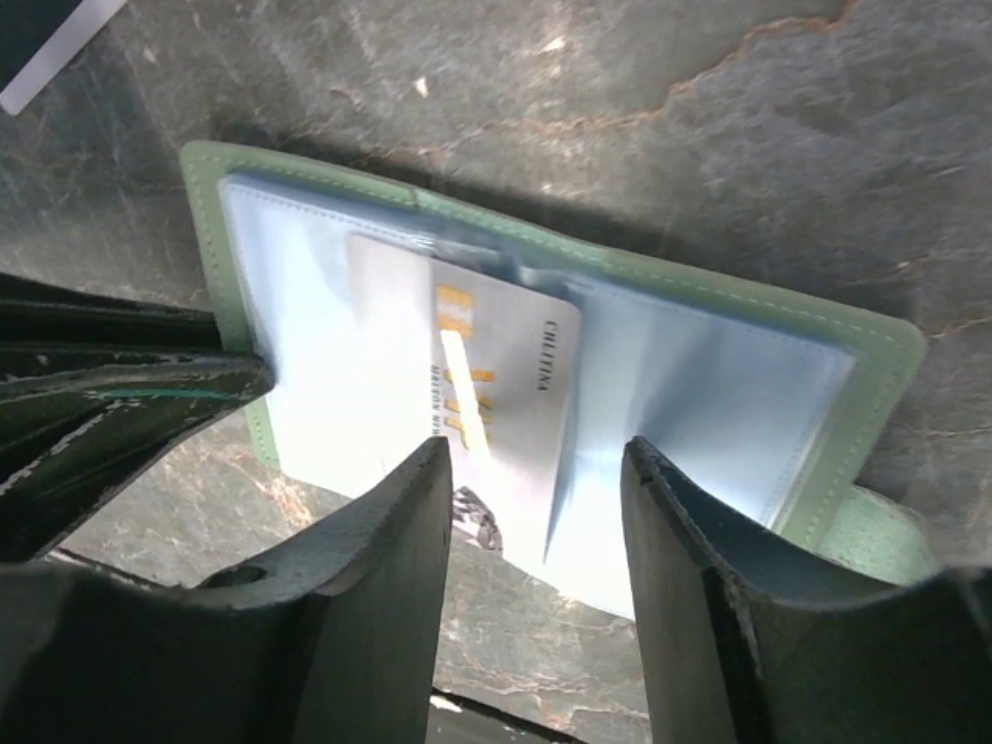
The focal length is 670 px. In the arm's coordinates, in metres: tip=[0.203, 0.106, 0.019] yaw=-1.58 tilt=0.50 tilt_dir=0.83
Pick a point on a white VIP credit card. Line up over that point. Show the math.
White VIP credit card: pixel (417, 295)
Going straight down, the gripper lands at: (549, 430)
Gap right in the image ~ -0.031 m
Gap up in the image ~ 0.030 m
Image right, in the arm's axes = (cos(yaw), sin(yaw)) = (cos(-1.58), sin(-1.58)) = (-0.009, -1.000)
Image up, in the arm's axes = (-sin(yaw), cos(yaw)) = (1.000, -0.009)
Move = gap right * image right + gap up * image up = -0.031 * (-0.009, -1.000) + 0.030 * (1.000, -0.009) = (0.030, 0.031) m
Goal = tip + move = (0.203, 0.106) + (0.030, 0.031) = (0.233, 0.137) m
Distance to move = sqrt(0.030**2 + 0.031**2) = 0.043 m
Lined up before moving (within 0.02 m)? 0.043 >= 0.02, so no
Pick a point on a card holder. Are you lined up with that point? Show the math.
Card holder: pixel (732, 368)
Going straight down, the gripper lands at: (549, 430)
Gap right in the image ~ 0.038 m
Gap up in the image ~ 0.023 m
Image right, in the arm's axes = (cos(yaw), sin(yaw)) = (cos(-1.58), sin(-1.58)) = (-0.009, -1.000)
Image up, in the arm's axes = (-sin(yaw), cos(yaw)) = (1.000, -0.009)
Move = gap right * image right + gap up * image up = 0.038 * (-0.009, -1.000) + 0.023 * (1.000, -0.009) = (0.023, -0.038) m
Goal = tip + move = (0.203, 0.106) + (0.023, -0.038) = (0.226, 0.068) m
Distance to move = sqrt(0.023**2 + (-0.038)**2) = 0.044 m
Lined up (within 0.02 m)? 0.044 >= 0.02, so no
